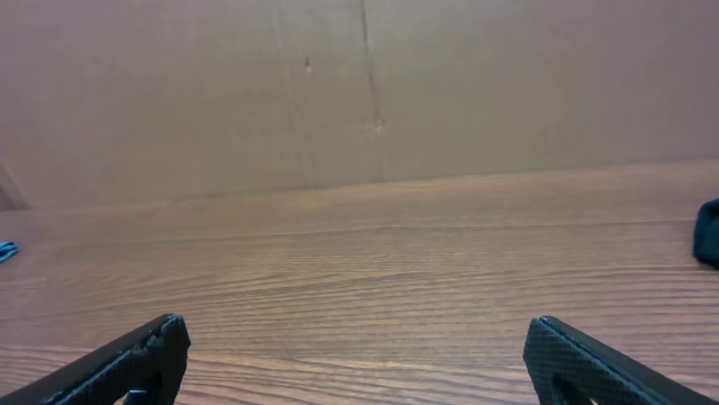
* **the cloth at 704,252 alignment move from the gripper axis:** right by 12.7 inches, down by 4.4 inches
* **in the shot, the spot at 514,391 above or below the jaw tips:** below
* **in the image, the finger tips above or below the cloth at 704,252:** below
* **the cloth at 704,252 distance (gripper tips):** 16.0 inches
